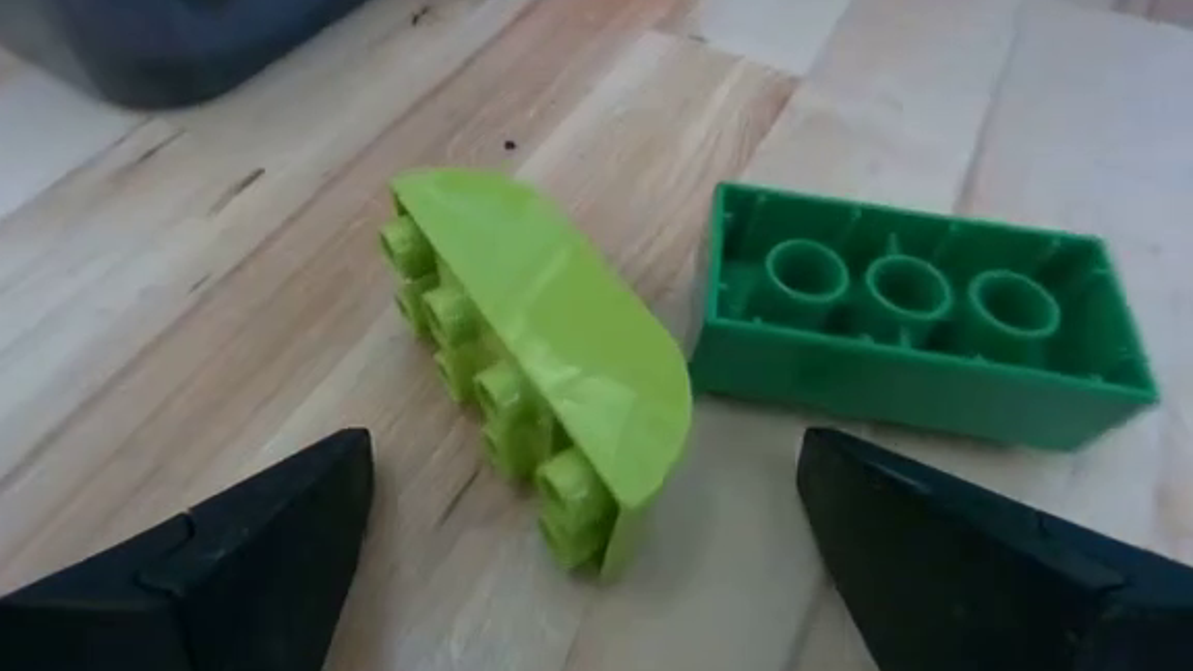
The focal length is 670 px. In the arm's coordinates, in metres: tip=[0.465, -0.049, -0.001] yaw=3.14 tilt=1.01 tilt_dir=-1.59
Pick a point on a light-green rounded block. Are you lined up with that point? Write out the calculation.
Light-green rounded block: pixel (541, 380)
Where the gripper would land, going straight down: (596, 460)
Error right in the image ≈ -0.010 m
Error up in the image ≈ -0.003 m
Image right, in the arm's axes = (cos(yaw), sin(yaw)) = (cos(3.14), sin(3.14)) = (-1.000, 0.002)
Image up, in the arm's axes = (-sin(yaw), cos(yaw)) = (-0.002, -1.000)
Move = error right * image right + error up * image up = -0.010 * (-1.000, 0.002) + (-0.003) * (-0.002, -1.000) = (0.010, 0.003) m
Target = tip + move = (0.465, -0.049) + (0.010, 0.003) = (0.475, -0.046) m
Distance to move = sqrt(0.010^2 + 0.003^2) = 0.010 m
Lined up (within 0.02 m)? 0.010 < 0.02, so yes
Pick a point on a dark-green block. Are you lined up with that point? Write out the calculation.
Dark-green block: pixel (914, 319)
Where the gripper would land, going straight down: (596, 460)
Error right in the image ≈ 0.048 m
Error up in the image ≈ 0.013 m
Image right, in the arm's axes = (cos(yaw), sin(yaw)) = (cos(3.14), sin(3.14)) = (-1.000, 0.002)
Image up, in the arm's axes = (-sin(yaw), cos(yaw)) = (-0.002, -1.000)
Move = error right * image right + error up * image up = 0.048 * (-1.000, 0.002) + 0.013 * (-0.002, -1.000) = (-0.048, -0.013) m
Target = tip + move = (0.465, -0.049) + (-0.048, -0.013) = (0.417, -0.062) m
Distance to move = sqrt((-0.048)^2 + (-0.013)^2) = 0.050 m
Lined up (within 0.02 m)? 0.050 >= 0.02, so no
